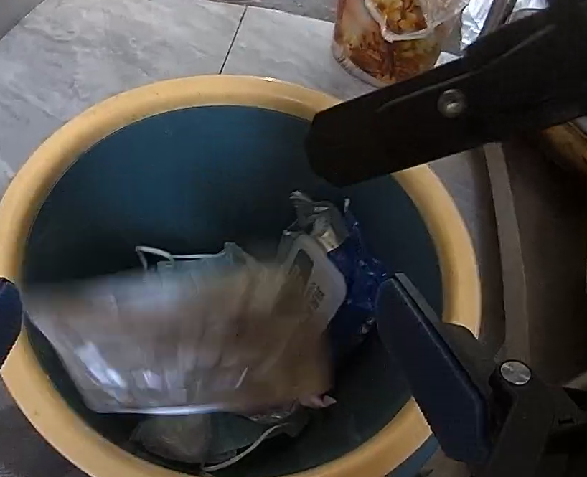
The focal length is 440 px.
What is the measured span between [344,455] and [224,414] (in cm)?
16.4

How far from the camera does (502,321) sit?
1.729 feet

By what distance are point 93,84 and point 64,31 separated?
186 millimetres

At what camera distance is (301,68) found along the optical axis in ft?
2.360

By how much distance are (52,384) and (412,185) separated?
0.738 ft

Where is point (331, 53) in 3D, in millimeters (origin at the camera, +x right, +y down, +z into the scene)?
(80, -332, 759)

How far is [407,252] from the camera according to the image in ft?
0.918

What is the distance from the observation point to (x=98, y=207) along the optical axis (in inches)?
10.75

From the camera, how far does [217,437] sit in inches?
12.10

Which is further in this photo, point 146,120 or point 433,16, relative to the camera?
point 433,16

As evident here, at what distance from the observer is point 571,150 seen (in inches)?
18.07

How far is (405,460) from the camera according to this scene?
173 millimetres

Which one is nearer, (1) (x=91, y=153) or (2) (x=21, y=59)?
(1) (x=91, y=153)

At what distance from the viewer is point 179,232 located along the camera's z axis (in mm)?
365

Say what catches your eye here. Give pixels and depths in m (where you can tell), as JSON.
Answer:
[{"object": "bin", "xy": [452, 251], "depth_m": 0.241}, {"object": "blurred plastic wrapper", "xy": [186, 337]}]

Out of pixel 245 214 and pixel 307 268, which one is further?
pixel 245 214

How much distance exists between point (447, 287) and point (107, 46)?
69.5 cm

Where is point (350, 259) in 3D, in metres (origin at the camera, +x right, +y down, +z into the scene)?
(0.039, 0.015, 0.302)
